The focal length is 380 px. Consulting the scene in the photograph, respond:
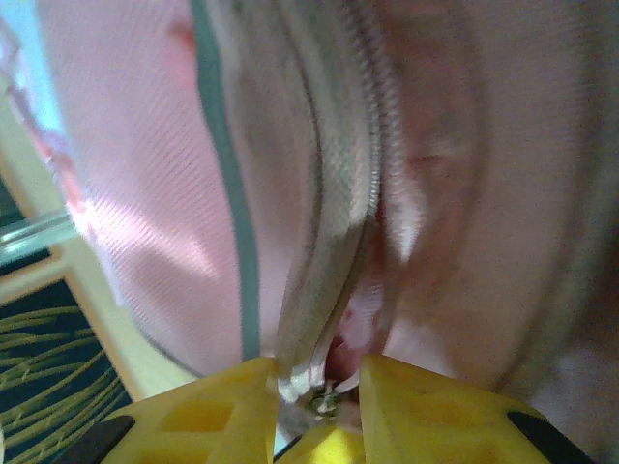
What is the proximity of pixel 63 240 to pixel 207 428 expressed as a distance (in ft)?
2.475

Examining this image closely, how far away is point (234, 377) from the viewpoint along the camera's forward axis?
3.09 inches

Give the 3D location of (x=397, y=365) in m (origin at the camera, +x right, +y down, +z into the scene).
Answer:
(0.019, 0.028, 0.081)

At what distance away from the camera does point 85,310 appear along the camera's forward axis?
663 mm

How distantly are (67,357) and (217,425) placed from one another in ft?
2.271

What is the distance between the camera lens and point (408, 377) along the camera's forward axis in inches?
2.99

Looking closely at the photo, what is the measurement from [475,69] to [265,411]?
0.269ft

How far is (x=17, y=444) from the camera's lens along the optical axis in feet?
1.840

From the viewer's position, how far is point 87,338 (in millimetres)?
646

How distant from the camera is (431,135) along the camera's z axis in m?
0.088

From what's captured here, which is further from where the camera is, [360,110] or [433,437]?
[360,110]

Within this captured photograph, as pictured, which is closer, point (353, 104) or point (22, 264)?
point (353, 104)

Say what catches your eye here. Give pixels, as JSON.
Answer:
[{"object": "small metal slider", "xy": [324, 398]}]

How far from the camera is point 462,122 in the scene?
0.086m

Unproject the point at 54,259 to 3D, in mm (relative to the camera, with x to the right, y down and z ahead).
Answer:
(-457, 42, 679)

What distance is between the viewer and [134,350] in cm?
66.2

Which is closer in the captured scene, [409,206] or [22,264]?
[409,206]
